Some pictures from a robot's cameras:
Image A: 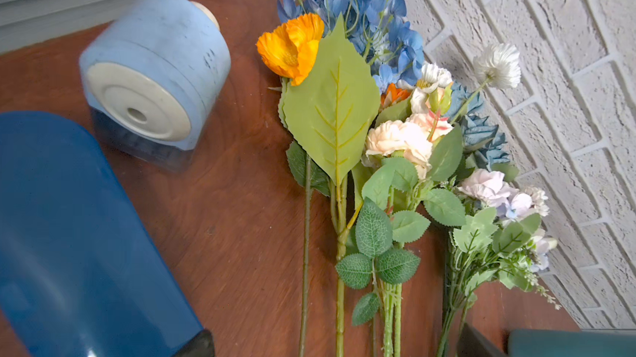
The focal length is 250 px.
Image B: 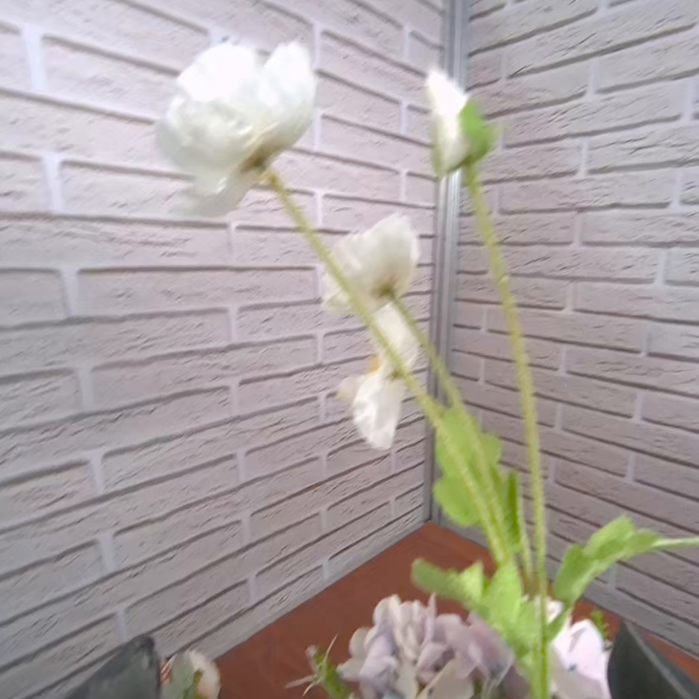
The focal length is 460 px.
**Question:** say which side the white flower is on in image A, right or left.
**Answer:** right

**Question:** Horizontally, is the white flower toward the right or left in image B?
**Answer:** left

